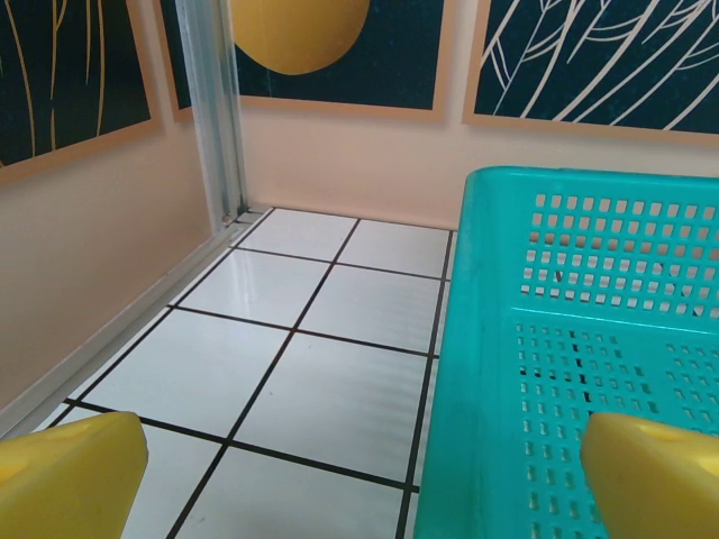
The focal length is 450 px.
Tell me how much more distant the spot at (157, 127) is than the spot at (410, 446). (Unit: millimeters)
187
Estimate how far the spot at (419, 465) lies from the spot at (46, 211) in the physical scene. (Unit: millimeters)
310
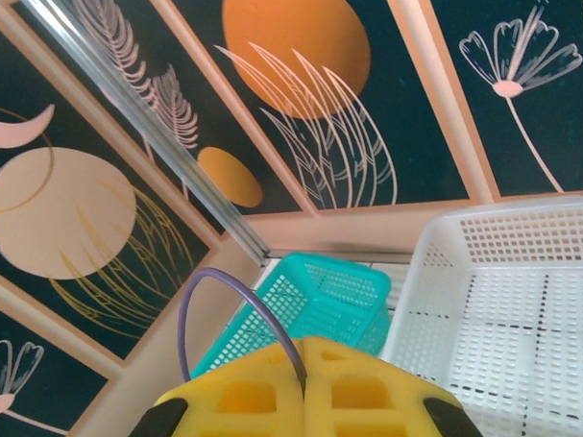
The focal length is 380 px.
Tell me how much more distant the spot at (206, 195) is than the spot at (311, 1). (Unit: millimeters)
457
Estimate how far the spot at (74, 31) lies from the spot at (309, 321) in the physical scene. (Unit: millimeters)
711
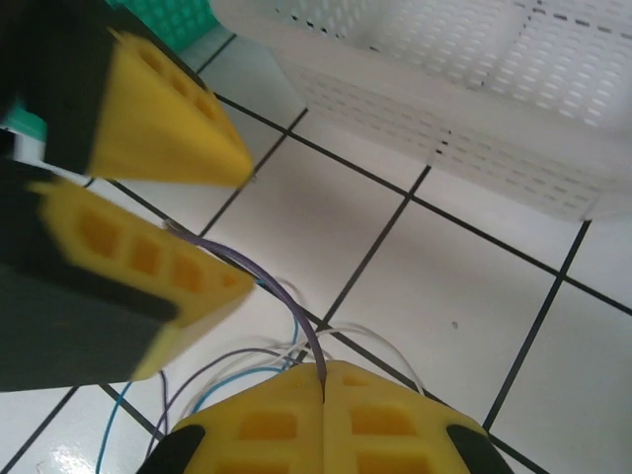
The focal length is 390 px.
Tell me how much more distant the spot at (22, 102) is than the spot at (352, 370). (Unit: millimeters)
36
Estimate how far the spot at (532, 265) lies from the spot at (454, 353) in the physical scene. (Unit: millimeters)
71
